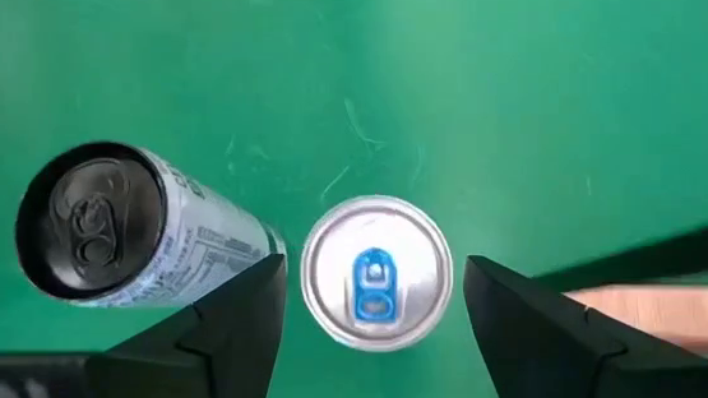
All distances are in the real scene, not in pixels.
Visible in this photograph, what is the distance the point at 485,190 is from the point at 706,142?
14.5 centimetres

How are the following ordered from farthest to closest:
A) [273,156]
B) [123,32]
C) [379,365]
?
[123,32], [273,156], [379,365]

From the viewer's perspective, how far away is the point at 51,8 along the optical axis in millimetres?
364

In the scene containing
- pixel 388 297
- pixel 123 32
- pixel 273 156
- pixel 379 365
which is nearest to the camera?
pixel 388 297

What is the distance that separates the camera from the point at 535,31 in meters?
0.31

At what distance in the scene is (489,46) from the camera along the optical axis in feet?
1.02

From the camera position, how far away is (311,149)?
0.30 m

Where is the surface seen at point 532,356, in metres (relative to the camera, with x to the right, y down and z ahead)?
(0.033, 0.029, 0.077)

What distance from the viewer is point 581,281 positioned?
16.1 centimetres

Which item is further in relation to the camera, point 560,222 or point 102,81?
point 102,81

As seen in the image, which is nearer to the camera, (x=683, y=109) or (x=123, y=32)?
(x=683, y=109)

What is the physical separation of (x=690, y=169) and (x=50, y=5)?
0.53 meters

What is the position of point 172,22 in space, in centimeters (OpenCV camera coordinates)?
(-15.5, -15.1, 34.6)

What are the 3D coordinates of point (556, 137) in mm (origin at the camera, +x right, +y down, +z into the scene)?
(139, -42, 287)

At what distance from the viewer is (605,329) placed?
0.07 meters

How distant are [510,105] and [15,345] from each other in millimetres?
393

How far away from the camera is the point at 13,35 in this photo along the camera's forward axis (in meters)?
0.36

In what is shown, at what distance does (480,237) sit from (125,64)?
314 mm

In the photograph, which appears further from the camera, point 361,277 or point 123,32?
point 123,32

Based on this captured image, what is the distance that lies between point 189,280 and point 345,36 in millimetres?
241

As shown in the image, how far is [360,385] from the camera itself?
0.844 feet

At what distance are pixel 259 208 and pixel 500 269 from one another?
22.1 cm

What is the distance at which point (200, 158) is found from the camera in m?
0.31
